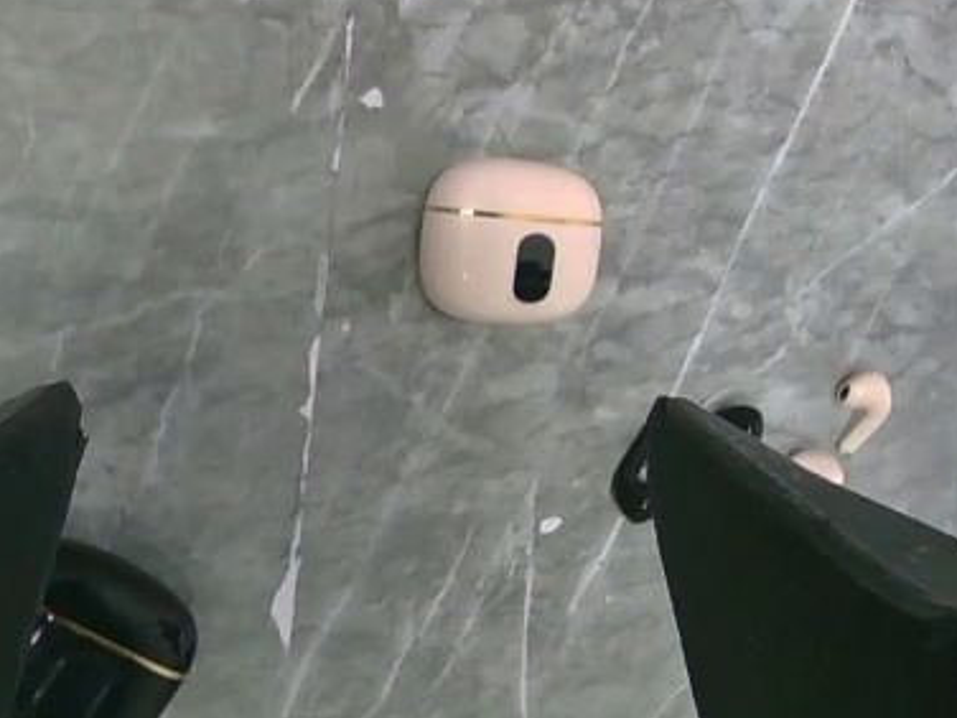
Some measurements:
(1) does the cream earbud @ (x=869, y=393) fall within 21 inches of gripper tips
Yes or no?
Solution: yes
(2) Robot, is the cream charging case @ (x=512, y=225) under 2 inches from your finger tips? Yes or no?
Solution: no
